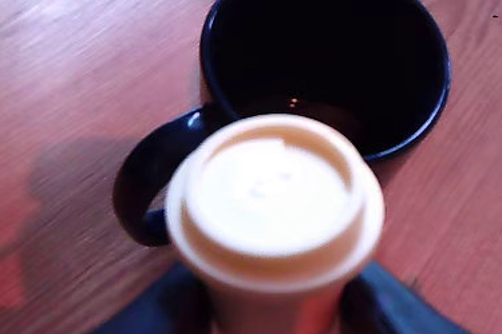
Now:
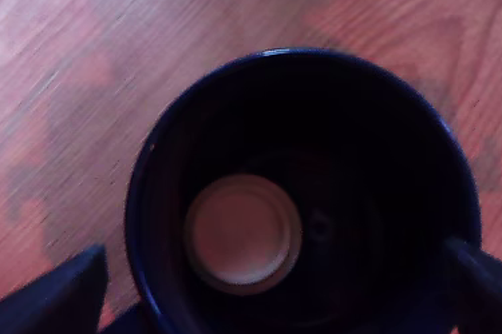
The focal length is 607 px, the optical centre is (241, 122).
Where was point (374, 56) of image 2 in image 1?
hidden
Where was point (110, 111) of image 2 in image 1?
[144, 61]
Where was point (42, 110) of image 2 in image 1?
[86, 53]
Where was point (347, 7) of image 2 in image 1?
hidden
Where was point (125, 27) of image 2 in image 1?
[163, 5]
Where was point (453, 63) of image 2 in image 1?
hidden
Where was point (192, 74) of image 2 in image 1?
hidden
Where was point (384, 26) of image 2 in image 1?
hidden
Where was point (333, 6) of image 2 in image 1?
hidden
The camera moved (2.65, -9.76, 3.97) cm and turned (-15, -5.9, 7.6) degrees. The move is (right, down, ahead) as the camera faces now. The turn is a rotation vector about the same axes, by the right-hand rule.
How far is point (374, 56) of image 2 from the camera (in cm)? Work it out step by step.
Match in image 1: hidden, so can't triangulate
Depth by eye ≈ 24.5 cm
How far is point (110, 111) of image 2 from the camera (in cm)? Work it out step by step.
Match in image 1: (144, 61)
Lens distortion: small
With the camera's turn undone = (144, 61) rotated by (15, 5.9, -7.6) degrees = (185, -95)
Shift in y = -95 - 111 = -206 px
Pixels from centre = -95 - 122 = -217 px
Depth = (focal length * move down - pixels from centre * move ahead) / shift = (607 * (-9.76) - (-217) * 3.97) / (-206) = (-5924.32 - (-861.49)) / (-206) = -5062.83 / (-206) = 24.6 cm
